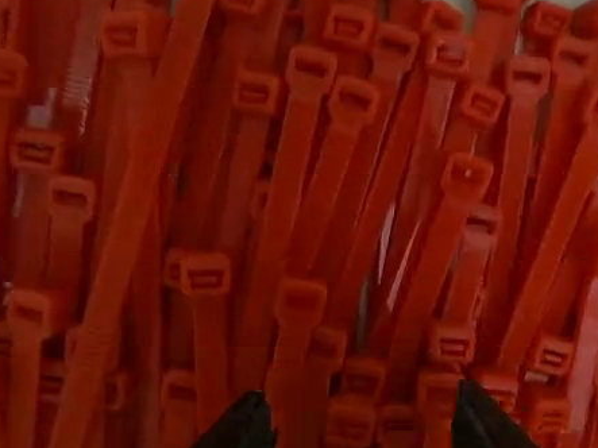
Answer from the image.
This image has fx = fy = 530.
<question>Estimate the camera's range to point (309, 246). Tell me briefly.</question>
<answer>The camera sees point (309, 246) at a depth of 10.4 cm.</answer>
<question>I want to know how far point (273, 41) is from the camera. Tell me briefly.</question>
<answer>From the viewpoint of this photo, point (273, 41) is 10.5 cm away.</answer>
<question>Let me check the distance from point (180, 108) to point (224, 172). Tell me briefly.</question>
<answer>The 3D distance between point (180, 108) and point (224, 172) comes to 1.5 cm.</answer>
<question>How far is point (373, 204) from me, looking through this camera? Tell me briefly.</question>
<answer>In camera coordinates, point (373, 204) has a depth of 10.5 cm.</answer>
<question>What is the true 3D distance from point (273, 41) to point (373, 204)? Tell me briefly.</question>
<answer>The actual distance between point (273, 41) and point (373, 204) is close to 3.8 cm.</answer>
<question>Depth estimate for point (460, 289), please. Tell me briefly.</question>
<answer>In this image, the depth of point (460, 289) is roughly 10.5 cm.</answer>
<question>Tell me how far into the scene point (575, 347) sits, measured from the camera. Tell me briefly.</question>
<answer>Measured from the camera, point (575, 347) is 10.6 cm away.</answer>
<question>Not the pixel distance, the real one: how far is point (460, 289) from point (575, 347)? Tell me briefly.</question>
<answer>As the crow flies, point (460, 289) to point (575, 347) is 2.9 cm.</answer>
